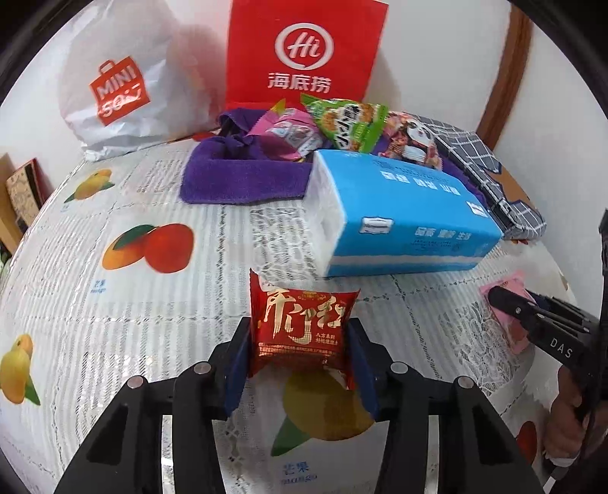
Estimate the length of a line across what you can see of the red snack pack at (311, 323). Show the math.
Real size ≈ 4.5 cm
Endpoints: (251, 323), (345, 323)
Size in pixels = 345 − 251 = 94 px
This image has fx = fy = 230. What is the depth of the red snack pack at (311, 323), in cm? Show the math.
Distance = focal length × real size ÷ size in pixels = 230 × 4.5 ÷ 94 = 11.0 cm
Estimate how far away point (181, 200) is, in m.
0.192
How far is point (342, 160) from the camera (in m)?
0.150
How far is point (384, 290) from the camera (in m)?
0.157
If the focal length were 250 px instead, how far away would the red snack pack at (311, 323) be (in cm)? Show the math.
Distance = focal length × real size ÷ size in pixels = 250 × 4.5 ÷ 94 = 12.0 cm
